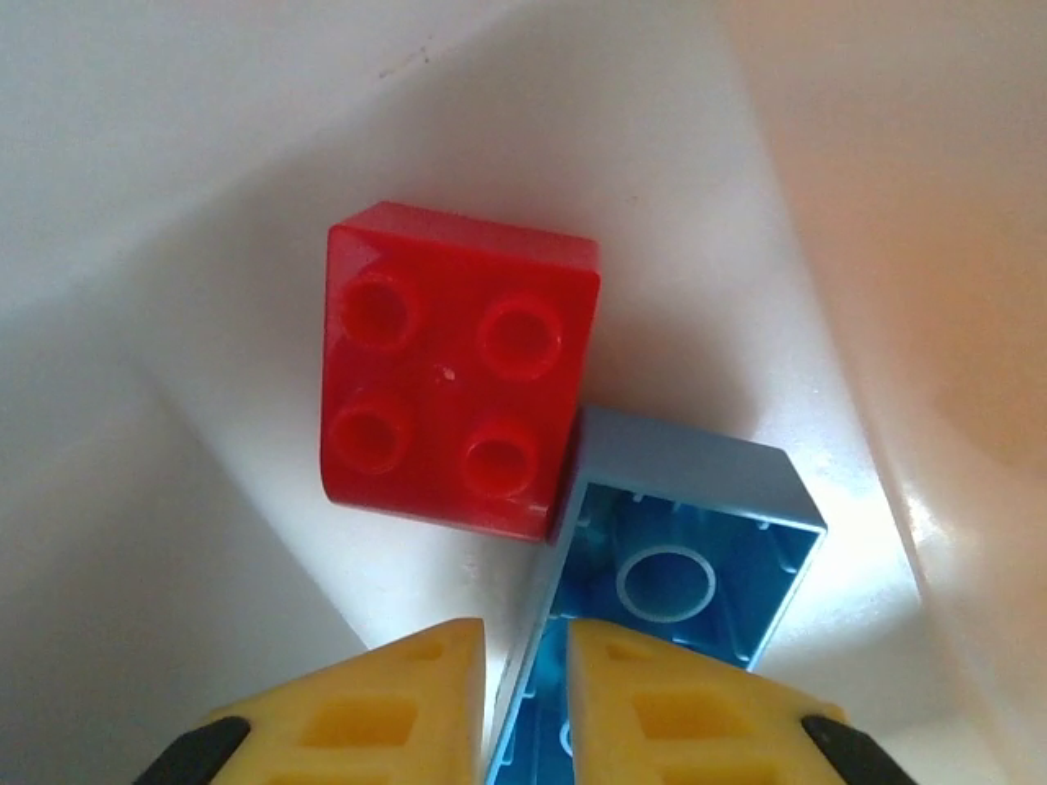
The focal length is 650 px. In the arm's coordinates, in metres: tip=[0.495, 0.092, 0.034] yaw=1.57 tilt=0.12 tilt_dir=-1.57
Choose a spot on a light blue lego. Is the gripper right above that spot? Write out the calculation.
Light blue lego: pixel (687, 540)
Going straight down, the gripper lands at: (528, 642)
Offset right in the picture ≈ 0.021 m
Offset up in the picture ≈ 0.019 m
Picture right, in the arm's axes = (cos(yaw), sin(yaw)) = (cos(1.57), sin(1.57)) = (0.001, 1.000)
Picture up, in the arm's axes = (-sin(yaw), cos(yaw)) = (-1.000, 0.001)
Move = offset right * picture right + offset up * picture up = 0.021 * (0.001, 1.000) + 0.019 * (-1.000, 0.001) = (-0.019, 0.021) m
New position = tip + move = (0.495, 0.092) + (-0.019, 0.021) = (0.476, 0.113) m
Length of the move = sqrt((-0.019)^2 + 0.021^2) = 0.028 m
Lined up (within 0.02 m)? 0.028 >= 0.02, so no
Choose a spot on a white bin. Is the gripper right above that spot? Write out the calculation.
White bin: pixel (164, 197)
Going straight down, the gripper lands at: (528, 642)
Offset right in the picture ≈ -0.056 m
Offset up in the picture ≈ 0.059 m
Picture right, in the arm's axes = (cos(yaw), sin(yaw)) = (cos(1.57), sin(1.57)) = (0.001, 1.000)
Picture up, in the arm's axes = (-sin(yaw), cos(yaw)) = (-1.000, 0.001)
Move = offset right * picture right + offset up * picture up = -0.056 * (0.001, 1.000) + 0.059 * (-1.000, 0.001) = (-0.059, -0.056) m
New position = tip + move = (0.495, 0.092) + (-0.059, -0.056) = (0.436, 0.036) m
Length of the move = sqrt((-0.059)^2 + (-0.056)^2) = 0.081 m
Lined up (within 0.02 m)? 0.081 >= 0.02, so no
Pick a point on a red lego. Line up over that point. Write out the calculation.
Red lego: pixel (450, 376)
Going straight down, the gripper lands at: (528, 642)
Offset right in the picture ≈ -0.010 m
Offset up in the picture ≈ 0.041 m
Picture right, in the arm's axes = (cos(yaw), sin(yaw)) = (cos(1.57), sin(1.57)) = (0.001, 1.000)
Picture up, in the arm's axes = (-sin(yaw), cos(yaw)) = (-1.000, 0.001)
Move = offset right * picture right + offset up * picture up = -0.010 * (0.001, 1.000) + 0.041 * (-1.000, 0.001) = (-0.041, -0.010) m
New position = tip + move = (0.495, 0.092) + (-0.041, -0.010) = (0.454, 0.082) m
Length of the move = sqrt((-0.041)^2 + (-0.010)^2) = 0.042 m
Lined up before the move (within 0.02 m)? 0.042 >= 0.02, so no
